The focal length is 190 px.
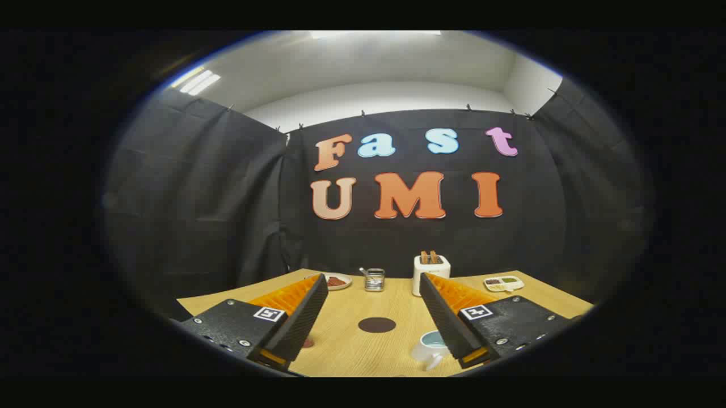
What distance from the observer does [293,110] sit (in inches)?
58.09

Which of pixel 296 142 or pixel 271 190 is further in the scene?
pixel 296 142

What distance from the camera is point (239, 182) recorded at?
87.4cm

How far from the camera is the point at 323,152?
1.134 m

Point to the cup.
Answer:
(431, 344)

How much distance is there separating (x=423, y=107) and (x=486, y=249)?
134.8cm

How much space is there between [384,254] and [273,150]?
1.193 m

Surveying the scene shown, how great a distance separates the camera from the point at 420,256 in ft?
2.116

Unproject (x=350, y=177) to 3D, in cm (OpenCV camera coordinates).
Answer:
(-12.3, -21.0, 100.9)

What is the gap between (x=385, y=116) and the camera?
1.080 m

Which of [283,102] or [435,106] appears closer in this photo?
[435,106]

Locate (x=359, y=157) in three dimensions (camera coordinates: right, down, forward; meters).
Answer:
(-0.079, -0.366, 1.030)

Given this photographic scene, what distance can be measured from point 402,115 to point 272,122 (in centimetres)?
137.1

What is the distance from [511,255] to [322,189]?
1.123 m

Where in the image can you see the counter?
[352, 351]

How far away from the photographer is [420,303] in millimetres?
435

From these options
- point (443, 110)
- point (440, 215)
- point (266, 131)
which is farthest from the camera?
point (266, 131)

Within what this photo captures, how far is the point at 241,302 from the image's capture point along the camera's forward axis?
0.062 meters

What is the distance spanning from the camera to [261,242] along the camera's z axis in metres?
0.915
